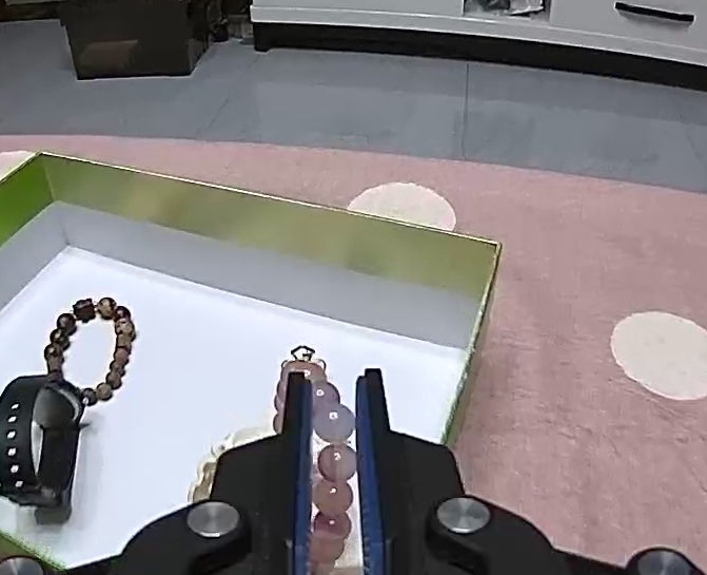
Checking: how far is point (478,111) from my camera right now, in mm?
About 1533 mm
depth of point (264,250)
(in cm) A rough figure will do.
About 34 cm
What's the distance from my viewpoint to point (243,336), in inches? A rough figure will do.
About 14 in
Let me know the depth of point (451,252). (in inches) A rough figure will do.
About 12 in
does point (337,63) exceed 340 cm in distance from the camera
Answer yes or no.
No
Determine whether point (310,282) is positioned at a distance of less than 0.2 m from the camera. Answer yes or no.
No
